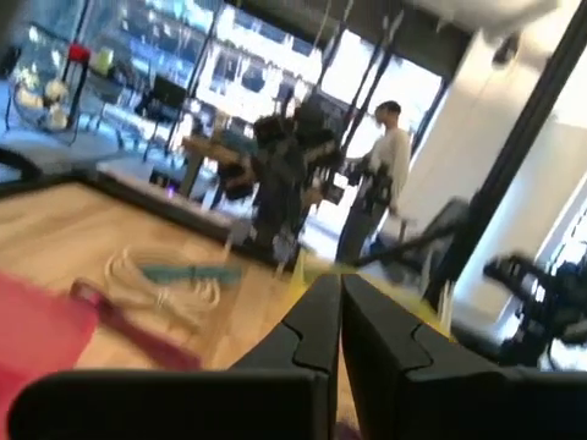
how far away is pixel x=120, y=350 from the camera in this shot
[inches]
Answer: 15.0in
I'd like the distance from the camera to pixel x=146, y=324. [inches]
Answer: 17.2in
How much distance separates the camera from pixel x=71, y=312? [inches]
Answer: 12.2in
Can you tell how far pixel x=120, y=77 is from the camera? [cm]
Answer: 440.3cm
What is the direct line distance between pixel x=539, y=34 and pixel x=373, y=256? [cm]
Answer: 464.2cm
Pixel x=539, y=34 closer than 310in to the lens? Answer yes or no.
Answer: Yes
